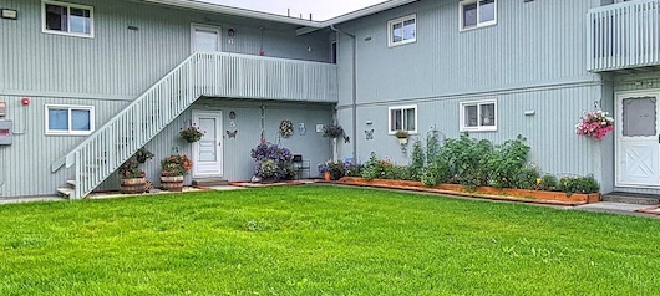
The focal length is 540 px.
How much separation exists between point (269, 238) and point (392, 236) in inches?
56.9

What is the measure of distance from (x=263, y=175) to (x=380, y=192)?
392cm

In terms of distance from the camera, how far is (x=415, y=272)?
15.1 feet

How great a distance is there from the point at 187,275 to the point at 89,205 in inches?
229

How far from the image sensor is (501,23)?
38.0 ft

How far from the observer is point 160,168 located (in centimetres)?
1333

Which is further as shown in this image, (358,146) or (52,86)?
(358,146)

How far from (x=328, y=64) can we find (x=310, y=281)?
12065 millimetres

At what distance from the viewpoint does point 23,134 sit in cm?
1145

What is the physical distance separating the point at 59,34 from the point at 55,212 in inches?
193

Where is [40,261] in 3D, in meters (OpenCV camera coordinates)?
(-2.70, 1.07, 5.14)

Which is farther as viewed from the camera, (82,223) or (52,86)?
(52,86)

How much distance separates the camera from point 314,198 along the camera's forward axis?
10299mm

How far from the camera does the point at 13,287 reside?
4.25m

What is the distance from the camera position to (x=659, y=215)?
783 cm

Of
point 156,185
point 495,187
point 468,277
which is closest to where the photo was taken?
point 468,277

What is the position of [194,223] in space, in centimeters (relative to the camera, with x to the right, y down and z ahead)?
(-185, 104, 747)

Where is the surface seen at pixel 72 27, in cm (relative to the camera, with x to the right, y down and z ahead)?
(-568, -265, 1222)

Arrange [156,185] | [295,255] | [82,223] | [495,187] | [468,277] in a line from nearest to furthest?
[468,277] < [295,255] < [82,223] < [495,187] < [156,185]

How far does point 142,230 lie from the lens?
273 inches

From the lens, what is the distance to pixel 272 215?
803cm

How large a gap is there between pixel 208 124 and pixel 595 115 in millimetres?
9261

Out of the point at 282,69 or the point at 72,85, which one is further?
the point at 282,69
